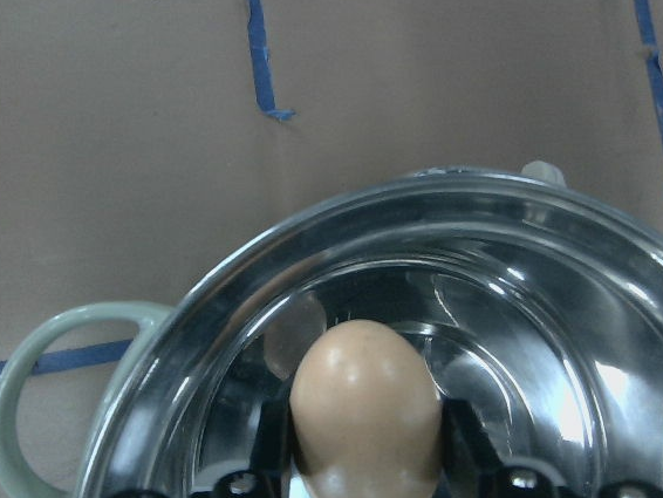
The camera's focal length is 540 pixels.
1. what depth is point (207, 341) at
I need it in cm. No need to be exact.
Approximately 17 cm.
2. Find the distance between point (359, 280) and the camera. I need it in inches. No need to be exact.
I'd say 8 in.
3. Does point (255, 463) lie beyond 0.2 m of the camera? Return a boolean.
False
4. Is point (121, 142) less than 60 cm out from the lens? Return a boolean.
True
